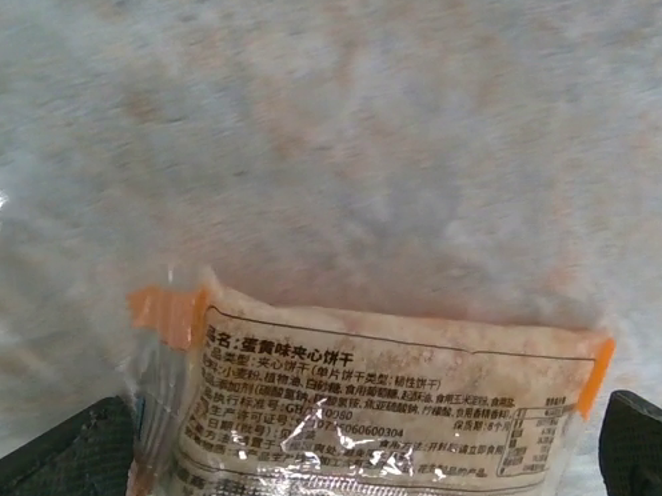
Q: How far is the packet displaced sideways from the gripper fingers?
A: 10 millimetres to the left
